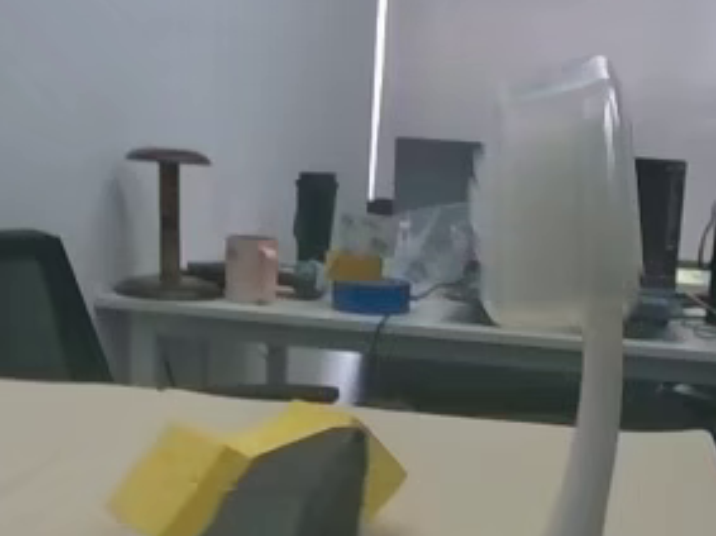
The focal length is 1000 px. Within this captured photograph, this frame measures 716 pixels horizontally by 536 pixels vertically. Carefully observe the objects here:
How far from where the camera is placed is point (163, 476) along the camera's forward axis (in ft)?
1.44

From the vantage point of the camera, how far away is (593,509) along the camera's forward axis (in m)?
0.12

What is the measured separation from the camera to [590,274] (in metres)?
0.13

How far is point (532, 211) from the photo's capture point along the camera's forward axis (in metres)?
0.13

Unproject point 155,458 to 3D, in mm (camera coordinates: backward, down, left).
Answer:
(-450, 86, 89)

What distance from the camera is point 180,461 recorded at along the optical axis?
439 mm

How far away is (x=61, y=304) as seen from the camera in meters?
1.18

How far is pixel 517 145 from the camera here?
0.447 feet

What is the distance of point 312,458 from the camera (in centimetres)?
9.1

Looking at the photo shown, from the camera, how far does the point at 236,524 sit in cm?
7.6
